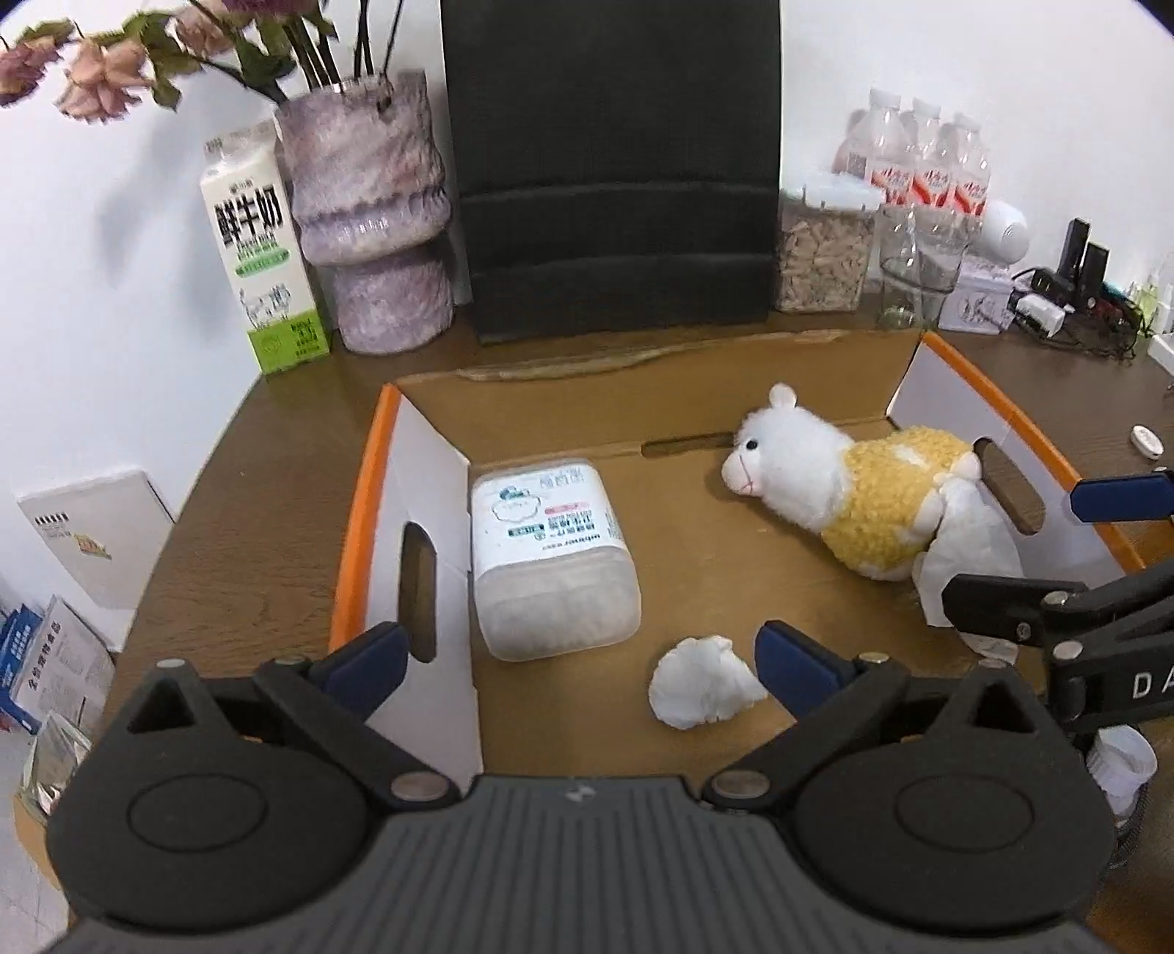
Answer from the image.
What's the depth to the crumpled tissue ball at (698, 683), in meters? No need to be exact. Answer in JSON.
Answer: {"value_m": 0.20}
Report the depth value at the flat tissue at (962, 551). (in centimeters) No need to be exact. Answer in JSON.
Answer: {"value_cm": 20}
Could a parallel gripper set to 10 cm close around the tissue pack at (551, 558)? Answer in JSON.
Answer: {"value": true}
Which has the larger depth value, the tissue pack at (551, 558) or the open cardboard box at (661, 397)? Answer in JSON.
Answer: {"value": "open cardboard box"}
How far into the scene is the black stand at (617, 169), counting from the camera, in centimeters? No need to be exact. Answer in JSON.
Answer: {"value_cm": 37}
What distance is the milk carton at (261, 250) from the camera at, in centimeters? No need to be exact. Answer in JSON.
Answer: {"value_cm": 38}
